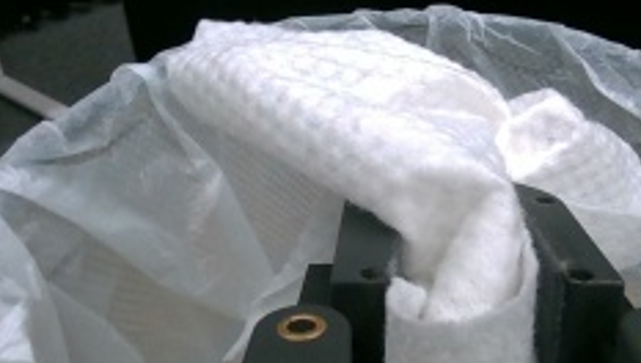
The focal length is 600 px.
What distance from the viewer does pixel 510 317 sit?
0.073 metres

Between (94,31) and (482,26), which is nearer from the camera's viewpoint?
(482,26)

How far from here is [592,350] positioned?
0.240 feet

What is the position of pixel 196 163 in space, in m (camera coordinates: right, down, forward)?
(-0.039, -0.006, 0.202)

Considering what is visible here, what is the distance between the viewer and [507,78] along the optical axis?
23.4cm

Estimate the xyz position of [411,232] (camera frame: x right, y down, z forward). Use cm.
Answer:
(1.4, 0.8, 8.9)

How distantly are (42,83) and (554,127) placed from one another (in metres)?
2.143

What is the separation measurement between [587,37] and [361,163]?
0.560ft

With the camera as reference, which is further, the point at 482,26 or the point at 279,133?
the point at 482,26

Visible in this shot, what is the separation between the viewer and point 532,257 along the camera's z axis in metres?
0.080

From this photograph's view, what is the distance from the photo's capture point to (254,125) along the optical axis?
10.4 centimetres

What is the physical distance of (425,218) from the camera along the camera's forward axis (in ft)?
0.289

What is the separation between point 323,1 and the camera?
3.361 ft

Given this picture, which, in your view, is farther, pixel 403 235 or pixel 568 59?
pixel 568 59

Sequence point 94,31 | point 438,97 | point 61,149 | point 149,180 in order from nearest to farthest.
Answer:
point 438,97 < point 61,149 < point 149,180 < point 94,31

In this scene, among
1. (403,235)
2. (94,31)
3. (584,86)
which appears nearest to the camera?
(403,235)

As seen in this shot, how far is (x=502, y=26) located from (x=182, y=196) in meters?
0.137

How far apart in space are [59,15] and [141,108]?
252.3cm

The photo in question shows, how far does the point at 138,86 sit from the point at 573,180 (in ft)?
0.426

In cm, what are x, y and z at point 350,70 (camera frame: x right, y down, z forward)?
(0.6, -2.1, 11.6)

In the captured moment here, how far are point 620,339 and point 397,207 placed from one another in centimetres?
3.6

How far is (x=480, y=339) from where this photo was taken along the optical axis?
71 millimetres

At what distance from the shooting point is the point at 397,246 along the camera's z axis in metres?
0.087
